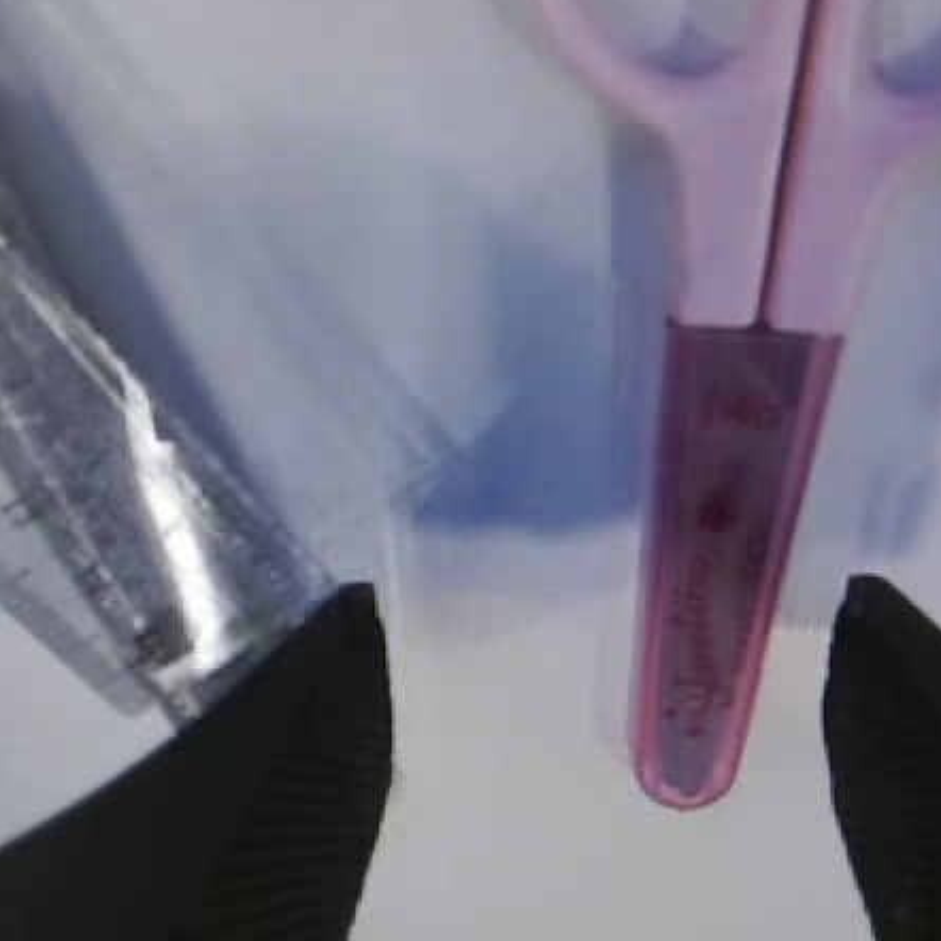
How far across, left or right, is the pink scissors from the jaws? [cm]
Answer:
Maybe 1.8 cm to the right.
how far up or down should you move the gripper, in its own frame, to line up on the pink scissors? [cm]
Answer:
Approximately 5.3 cm up.
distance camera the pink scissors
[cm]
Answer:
The camera is 10.3 cm from the pink scissors.
